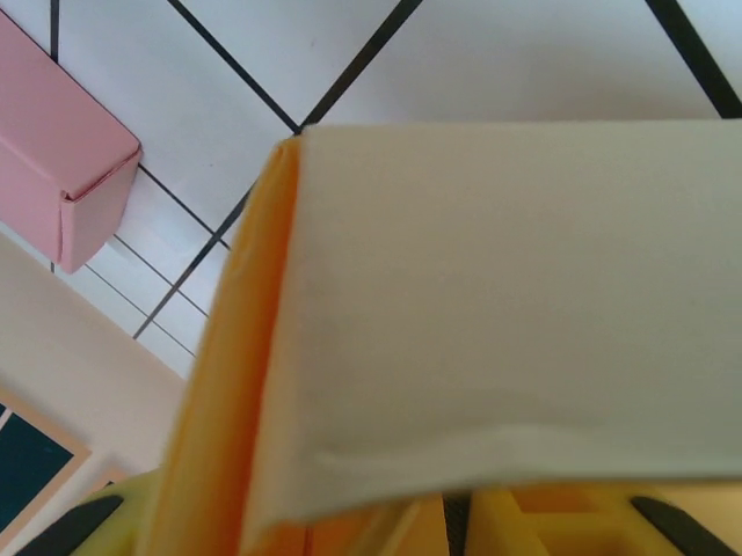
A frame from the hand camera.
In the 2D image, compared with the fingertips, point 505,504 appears lower.
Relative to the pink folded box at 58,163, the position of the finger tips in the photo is lower.
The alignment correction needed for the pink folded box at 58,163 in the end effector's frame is 13.1 centimetres left and 3.2 centimetres up.
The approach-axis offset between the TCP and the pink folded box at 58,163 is 12.1 centimetres.
